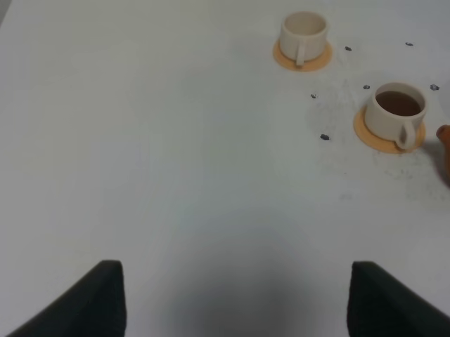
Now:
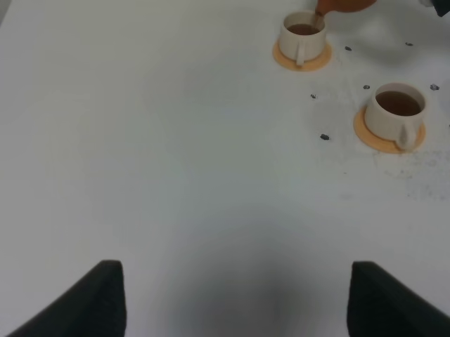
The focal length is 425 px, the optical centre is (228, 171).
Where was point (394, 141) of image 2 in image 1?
[393, 141]
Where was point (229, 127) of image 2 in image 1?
[229, 127]
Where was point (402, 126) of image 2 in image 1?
[402, 126]
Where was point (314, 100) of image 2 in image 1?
[314, 100]
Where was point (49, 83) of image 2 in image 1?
[49, 83]
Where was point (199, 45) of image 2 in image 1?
[199, 45]
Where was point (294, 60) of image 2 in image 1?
[294, 60]
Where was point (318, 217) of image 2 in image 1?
[318, 218]
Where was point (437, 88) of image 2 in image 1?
[437, 88]
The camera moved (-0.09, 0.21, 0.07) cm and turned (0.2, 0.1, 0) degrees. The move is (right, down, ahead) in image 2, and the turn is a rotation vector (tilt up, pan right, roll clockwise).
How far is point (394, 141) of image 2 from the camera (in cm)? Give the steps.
In image 1: (393, 141)
Lens distortion: small
Corrected for the turn = (393, 141) rotated by (-0.2, -0.1, 0) degrees = (392, 143)
Disparity in x = 392 - 394 = -2 px, too small to triangulate
Depth by eye ≈ 43.1 cm
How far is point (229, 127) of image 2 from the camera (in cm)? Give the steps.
In image 1: (229, 127)
Lens distortion: small
Corrected for the turn = (229, 127) rotated by (-0.2, -0.1, 0) degrees = (228, 128)
Disparity in x = 228 - 229 = -1 px, too small to triangulate
Depth by eye ≈ 45.6 cm
